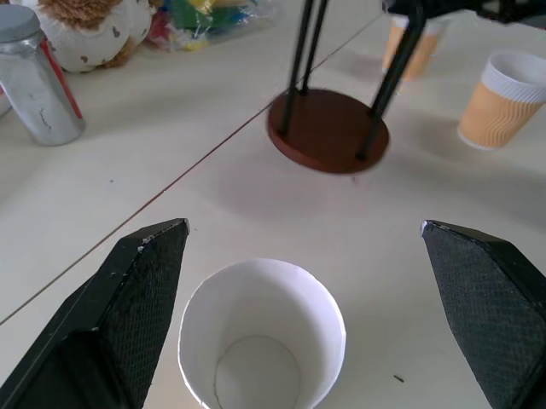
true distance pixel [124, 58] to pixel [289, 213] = 268 millimetres
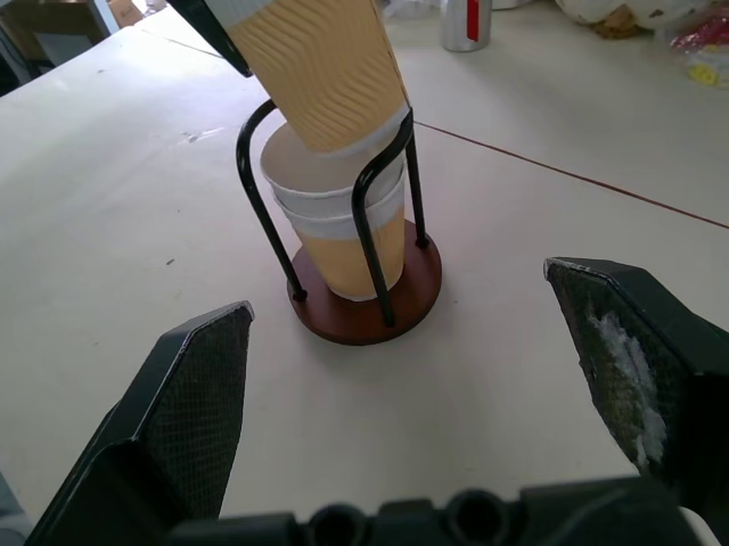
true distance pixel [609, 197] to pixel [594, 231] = 36 millimetres
